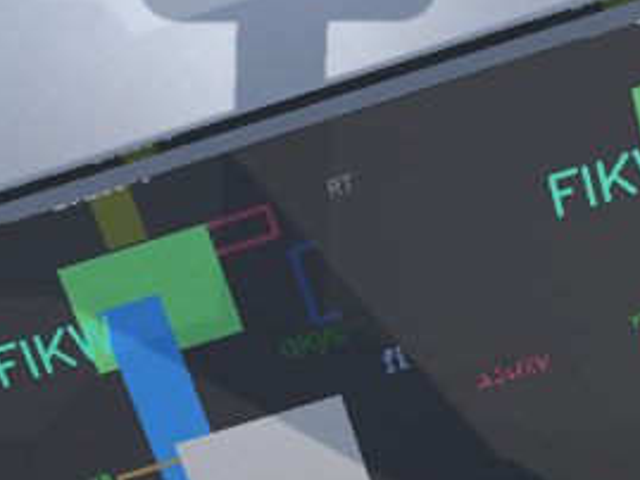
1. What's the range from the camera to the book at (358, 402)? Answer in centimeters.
13.0 centimeters
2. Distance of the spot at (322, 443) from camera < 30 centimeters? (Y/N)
Y
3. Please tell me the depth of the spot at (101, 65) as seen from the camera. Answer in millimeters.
140 millimeters
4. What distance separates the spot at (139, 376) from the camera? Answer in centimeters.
12.7 centimeters
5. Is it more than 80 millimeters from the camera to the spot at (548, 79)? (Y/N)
Y
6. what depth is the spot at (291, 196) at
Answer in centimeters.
12.0 centimeters
